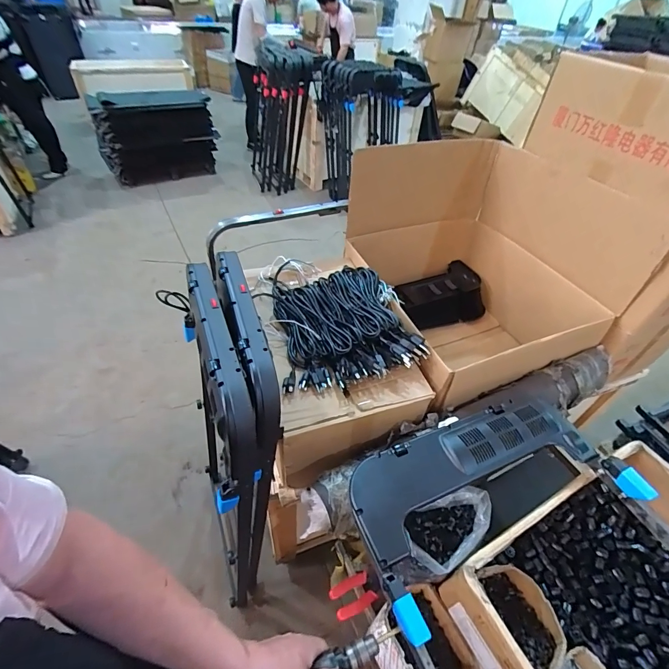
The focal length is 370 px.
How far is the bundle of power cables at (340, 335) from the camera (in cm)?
87.9
